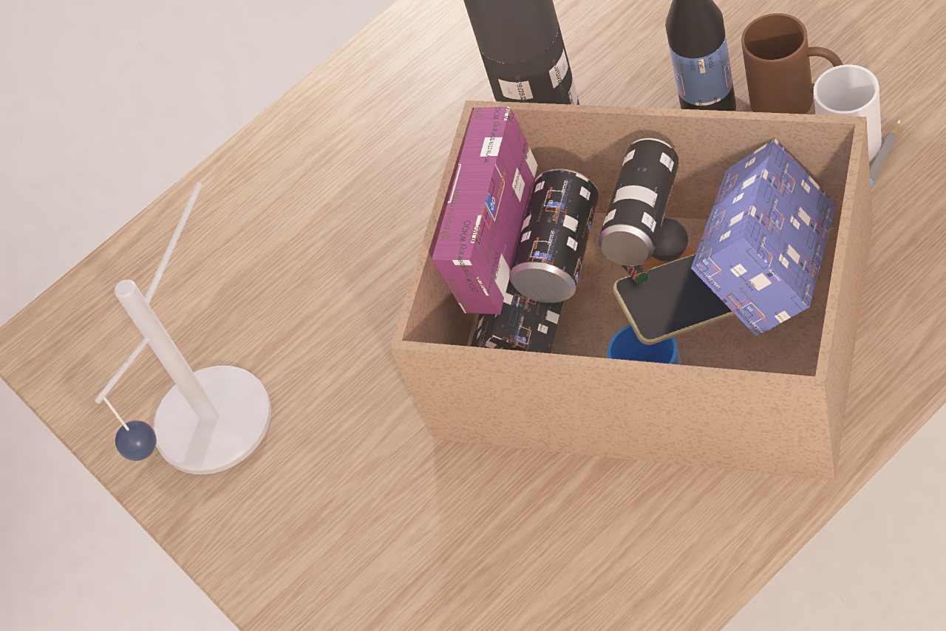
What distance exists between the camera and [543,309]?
1.732 m

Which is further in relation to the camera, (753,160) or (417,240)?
(417,240)

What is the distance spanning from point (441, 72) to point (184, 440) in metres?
0.540

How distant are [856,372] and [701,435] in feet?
0.606

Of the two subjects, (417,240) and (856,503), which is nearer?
(417,240)

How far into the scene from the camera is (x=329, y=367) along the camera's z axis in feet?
6.057

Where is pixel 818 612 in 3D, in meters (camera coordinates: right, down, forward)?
(0.479, 0.413, 2.437)

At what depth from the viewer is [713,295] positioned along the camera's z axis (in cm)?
167.5

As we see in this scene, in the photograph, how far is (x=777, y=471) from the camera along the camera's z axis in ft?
5.433

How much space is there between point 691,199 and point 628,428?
292mm

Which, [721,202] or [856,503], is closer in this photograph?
[721,202]

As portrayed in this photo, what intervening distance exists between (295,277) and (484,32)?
0.347 m

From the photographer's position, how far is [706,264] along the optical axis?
63.17 inches

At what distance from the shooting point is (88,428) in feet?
6.139

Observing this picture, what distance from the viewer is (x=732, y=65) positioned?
6.419 feet

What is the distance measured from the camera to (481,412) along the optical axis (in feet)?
5.566

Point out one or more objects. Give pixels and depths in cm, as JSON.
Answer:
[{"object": "box", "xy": [765, 238], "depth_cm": 160.1}]

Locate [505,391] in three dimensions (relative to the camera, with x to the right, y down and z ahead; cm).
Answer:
(3.0, 7.1, 164.9)
